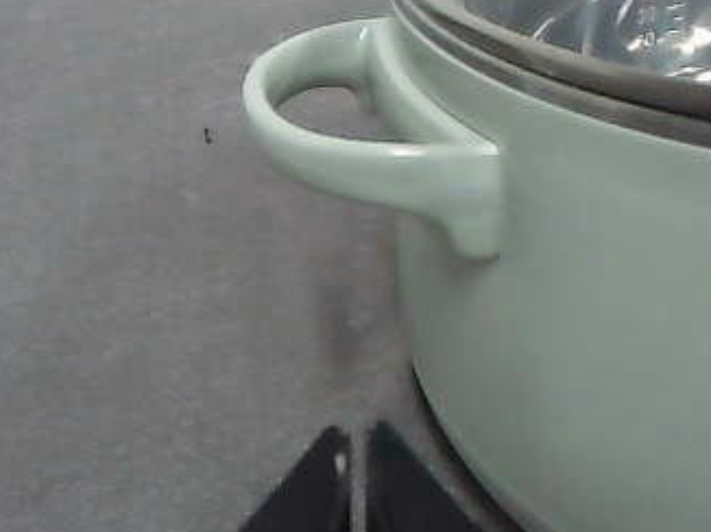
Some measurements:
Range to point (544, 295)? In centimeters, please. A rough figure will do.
19
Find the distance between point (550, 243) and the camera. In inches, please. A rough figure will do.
7
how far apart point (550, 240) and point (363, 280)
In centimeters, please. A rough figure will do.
19
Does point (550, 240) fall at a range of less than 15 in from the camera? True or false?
True
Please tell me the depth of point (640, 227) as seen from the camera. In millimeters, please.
161
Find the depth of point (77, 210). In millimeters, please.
432
